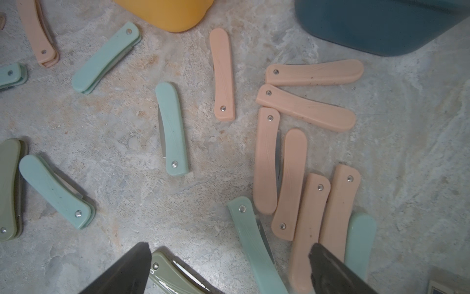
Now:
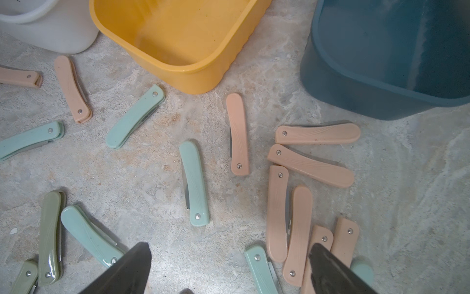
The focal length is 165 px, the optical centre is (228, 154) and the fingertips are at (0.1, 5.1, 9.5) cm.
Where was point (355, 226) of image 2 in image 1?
[356, 173]
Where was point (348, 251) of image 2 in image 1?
[347, 200]
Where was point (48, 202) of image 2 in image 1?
[5, 150]
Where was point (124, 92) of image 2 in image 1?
[96, 33]
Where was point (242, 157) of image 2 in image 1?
[227, 99]
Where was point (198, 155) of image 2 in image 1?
[177, 99]
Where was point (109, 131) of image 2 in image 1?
[76, 74]
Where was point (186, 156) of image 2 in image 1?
[162, 99]
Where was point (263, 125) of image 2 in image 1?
[252, 66]
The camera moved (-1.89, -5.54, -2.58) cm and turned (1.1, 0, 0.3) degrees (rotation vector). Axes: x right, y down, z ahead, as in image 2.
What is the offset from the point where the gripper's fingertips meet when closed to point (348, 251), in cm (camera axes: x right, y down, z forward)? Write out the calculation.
Match in image 1: (347, 200)
Lens distortion: small, but non-square pixels can throw off triangulation
Depth by eye ≈ 17.9 cm
Right of the camera ≈ 13.1 cm
Down from the camera ≈ 9.8 cm
Offset = (right, down, depth) - fingertips = (13.1, 9.8, 17.9) - (0.1, 5.1, 9.5) = (13.0, 4.7, 8.4) cm
Would the fingertips close on that exact spot? no
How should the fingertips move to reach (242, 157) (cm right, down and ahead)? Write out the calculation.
Match in image 1: (227, 99)
Lens distortion: small
Corrected for the turn = (227, 99) rotated by (-1.1, 0, -0.3) degrees = (227, 103)
Shift in y = 103 - 157 = -54 px
Pixels from centre = 103 - 154 = -51 px
Depth = (focal length · move down - pixels from centre · move ahead) / shift = (165 · (-5.54) - (-51) · (-2.58)) / (-54) = (-914.1 - 131.58) / (-54) = -1045.68 / (-54) = 19.4 cm
Right of the camera = (x - centre x) · depth / focal length = (242 - 228) · 19.4 / 165 = 1.6 cm
Down from the camera = (y - centre y) · depth / focal length = (157 - 154) · 19.4 / 165 = 0.4 cm
Offset = (right, down, depth) - fingertips = (1.6, 0.4, 19.4) - (0.1, 5.1, 9.5) = (1.5, -4.7, 9.9) cm
Would the fingertips close on that exact spot? no
